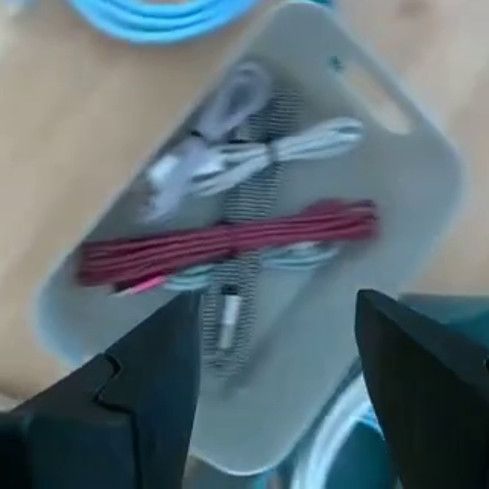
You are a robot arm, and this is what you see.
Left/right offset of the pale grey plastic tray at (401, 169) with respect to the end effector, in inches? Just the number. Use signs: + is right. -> 3.6
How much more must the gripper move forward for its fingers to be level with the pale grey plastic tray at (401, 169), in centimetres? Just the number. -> 18.9
